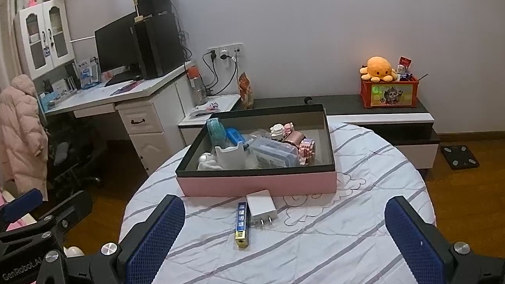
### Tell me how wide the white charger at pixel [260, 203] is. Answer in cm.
Best guess: 3.9 cm.

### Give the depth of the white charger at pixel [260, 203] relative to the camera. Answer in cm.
Roughly 36.3 cm from the viewpoint.

